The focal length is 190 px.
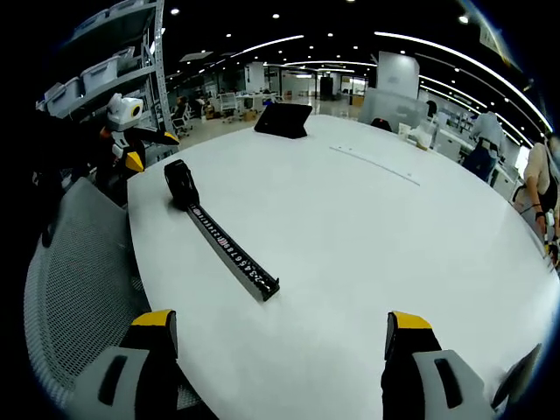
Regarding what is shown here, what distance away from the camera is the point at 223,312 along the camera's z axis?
172mm

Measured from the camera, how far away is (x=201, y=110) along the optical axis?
403.1 cm

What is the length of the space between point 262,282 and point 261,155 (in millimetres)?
346

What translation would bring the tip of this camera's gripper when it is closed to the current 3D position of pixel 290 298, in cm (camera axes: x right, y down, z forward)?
(0.5, 2.1, 6.0)

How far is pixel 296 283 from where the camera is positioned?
200 mm

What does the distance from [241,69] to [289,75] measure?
5.117 ft

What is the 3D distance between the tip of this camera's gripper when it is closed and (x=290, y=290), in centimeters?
6.9

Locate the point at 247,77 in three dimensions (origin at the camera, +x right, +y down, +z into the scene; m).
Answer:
(-1.086, -4.542, 4.482)

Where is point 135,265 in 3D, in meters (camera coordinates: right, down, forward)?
(-0.249, 0.075, 0.237)

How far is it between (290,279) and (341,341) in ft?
0.296

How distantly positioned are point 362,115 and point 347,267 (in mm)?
1172

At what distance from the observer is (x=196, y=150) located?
0.535 m

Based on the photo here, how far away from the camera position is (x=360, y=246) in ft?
0.773

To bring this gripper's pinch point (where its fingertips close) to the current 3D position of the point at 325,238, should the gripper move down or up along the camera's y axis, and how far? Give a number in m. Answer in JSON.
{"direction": "up", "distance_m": 0.039}

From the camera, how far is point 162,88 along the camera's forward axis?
0.713m

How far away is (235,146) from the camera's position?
50.5 cm

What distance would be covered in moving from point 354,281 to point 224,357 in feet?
0.539

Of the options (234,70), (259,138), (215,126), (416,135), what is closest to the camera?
(259,138)

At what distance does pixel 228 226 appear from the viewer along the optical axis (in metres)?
0.266

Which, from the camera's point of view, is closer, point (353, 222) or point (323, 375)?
point (323, 375)

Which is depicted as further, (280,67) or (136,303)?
(280,67)

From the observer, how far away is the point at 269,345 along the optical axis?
149 millimetres

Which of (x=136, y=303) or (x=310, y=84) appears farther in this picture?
(x=310, y=84)

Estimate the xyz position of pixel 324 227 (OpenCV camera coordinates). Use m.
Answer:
(0.061, 0.009, 0.261)

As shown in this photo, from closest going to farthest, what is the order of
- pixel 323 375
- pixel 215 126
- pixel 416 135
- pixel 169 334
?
pixel 169 334, pixel 323 375, pixel 416 135, pixel 215 126

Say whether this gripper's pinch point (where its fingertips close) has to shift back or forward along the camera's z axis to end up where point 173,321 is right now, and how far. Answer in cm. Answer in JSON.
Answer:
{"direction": "back", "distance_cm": 3.3}

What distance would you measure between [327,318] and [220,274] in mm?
131
